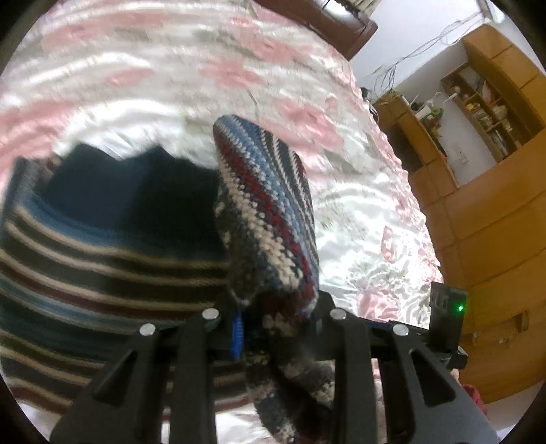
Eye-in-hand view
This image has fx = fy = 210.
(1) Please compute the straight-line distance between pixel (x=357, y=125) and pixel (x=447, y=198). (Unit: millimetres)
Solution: Somewhere around 1219 millimetres.
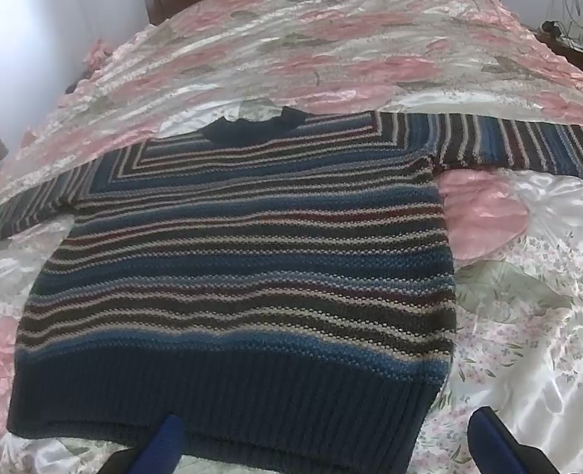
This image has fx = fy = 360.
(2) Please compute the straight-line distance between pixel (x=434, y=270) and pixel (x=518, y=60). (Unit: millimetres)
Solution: Somewhere around 819 millimetres.
